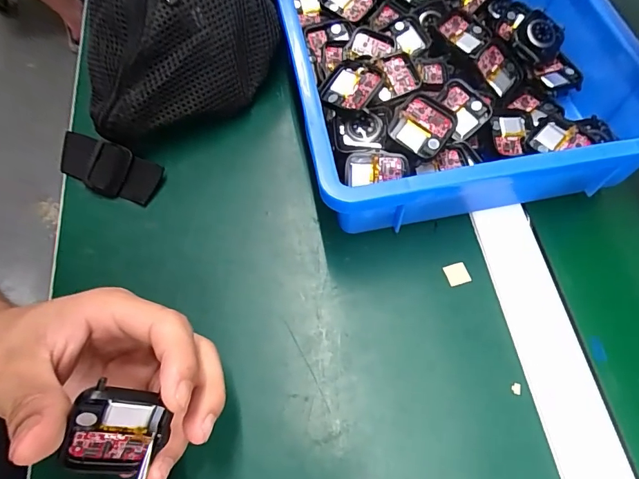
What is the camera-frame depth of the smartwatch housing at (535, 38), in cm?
33.7
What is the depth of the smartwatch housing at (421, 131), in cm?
27.3
